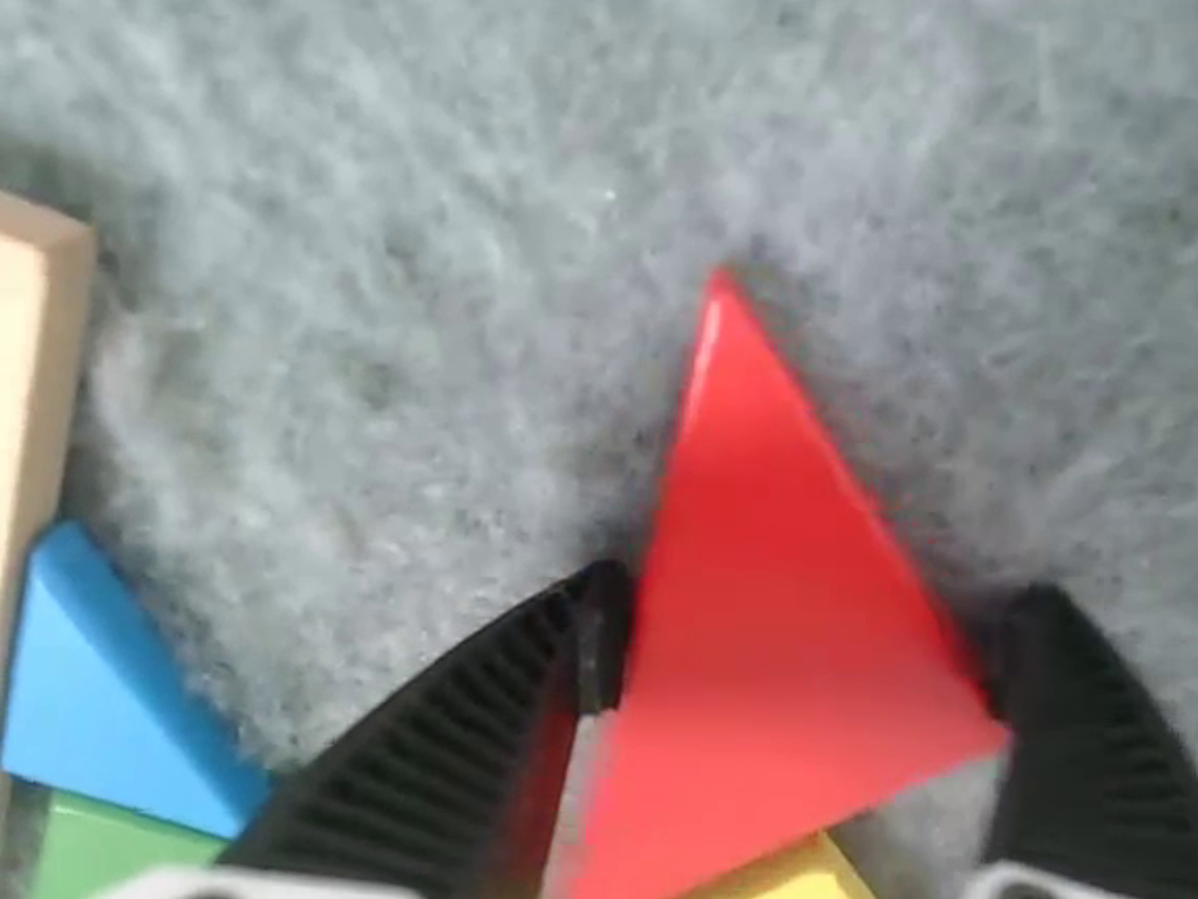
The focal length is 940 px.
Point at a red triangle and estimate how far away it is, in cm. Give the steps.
Position in the image: (801, 688)
Edges: (639, 607), (973, 683)
Size in the image = sqrt((973 - 639)^2 + (683 - 607)^2) = 343 px
True size ≈ 4.0 cm
Distance = focal length * true size / size in the image = 940 * 4.0 / 343 = 11.0 cm
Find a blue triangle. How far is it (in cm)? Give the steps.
Position in the image: (105, 724)
Edges: (20, 774), (172, 660)
Size in the image = sqrt((172 - 20)^2 + (774 - 660)^2) = 190 px
True size ≈ 2.4 cm
Distance = focal length * true size / size in the image = 940 * 2.4 / 190 = 11.9 cm
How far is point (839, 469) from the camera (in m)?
0.100
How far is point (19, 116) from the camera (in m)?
0.093
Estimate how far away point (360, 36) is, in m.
0.090
